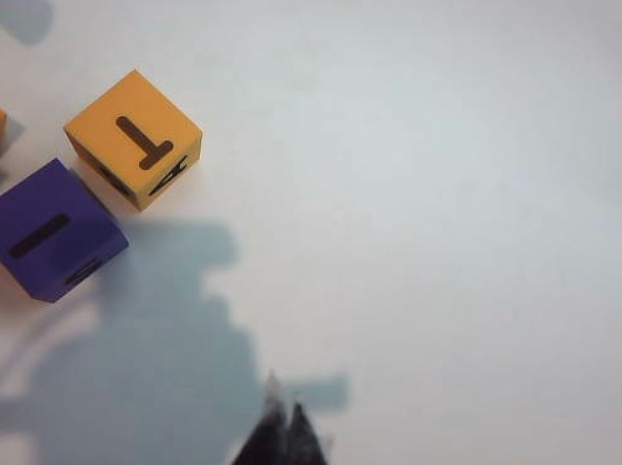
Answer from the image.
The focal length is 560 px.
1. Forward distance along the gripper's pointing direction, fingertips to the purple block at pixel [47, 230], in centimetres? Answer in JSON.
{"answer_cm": 16.6}
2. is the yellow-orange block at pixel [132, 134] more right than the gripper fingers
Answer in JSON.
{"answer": false}
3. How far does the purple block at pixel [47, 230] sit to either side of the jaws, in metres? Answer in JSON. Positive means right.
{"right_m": -0.139}
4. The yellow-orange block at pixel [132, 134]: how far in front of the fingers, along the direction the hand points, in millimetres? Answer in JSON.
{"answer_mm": 212}
